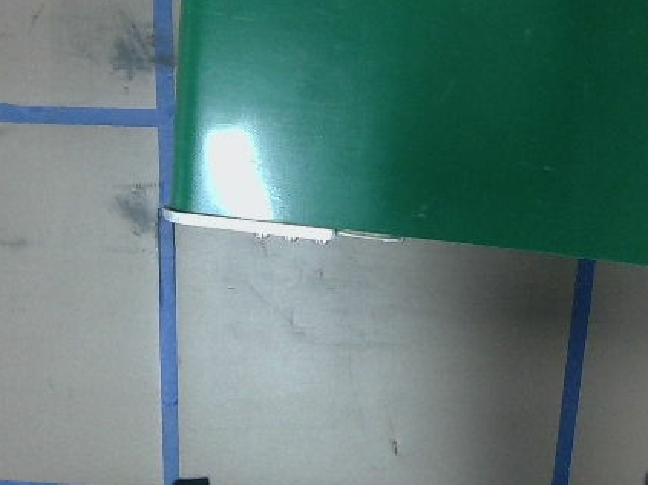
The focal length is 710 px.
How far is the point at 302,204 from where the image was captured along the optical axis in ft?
1.091

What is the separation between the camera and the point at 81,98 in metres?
0.403

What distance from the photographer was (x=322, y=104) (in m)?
0.323

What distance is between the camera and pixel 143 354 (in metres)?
0.434

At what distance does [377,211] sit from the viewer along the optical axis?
12.98 inches

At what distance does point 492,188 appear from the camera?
1.060ft

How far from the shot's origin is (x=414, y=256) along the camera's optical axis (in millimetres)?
405

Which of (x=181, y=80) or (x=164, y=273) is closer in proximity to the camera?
(x=181, y=80)

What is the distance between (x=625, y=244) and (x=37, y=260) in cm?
32.5

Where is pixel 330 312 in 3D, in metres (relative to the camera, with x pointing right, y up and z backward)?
(0.004, -0.041, -0.418)

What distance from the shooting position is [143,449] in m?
0.448

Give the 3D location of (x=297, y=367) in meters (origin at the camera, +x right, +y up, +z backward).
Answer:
(-0.015, -0.075, -0.427)

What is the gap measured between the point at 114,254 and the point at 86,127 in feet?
0.243

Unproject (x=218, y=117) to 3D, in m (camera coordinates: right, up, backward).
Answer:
(-0.048, 0.058, -0.329)

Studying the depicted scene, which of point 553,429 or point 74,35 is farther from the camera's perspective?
point 553,429

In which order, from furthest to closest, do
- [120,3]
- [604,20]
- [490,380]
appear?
1. [490,380]
2. [120,3]
3. [604,20]

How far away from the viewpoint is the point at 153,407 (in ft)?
1.448

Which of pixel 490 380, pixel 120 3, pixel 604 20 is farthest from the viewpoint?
pixel 490 380

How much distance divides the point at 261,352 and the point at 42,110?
0.608ft

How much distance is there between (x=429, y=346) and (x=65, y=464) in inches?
9.45

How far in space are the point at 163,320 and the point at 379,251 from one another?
0.135 m

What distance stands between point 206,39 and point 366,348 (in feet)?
0.653
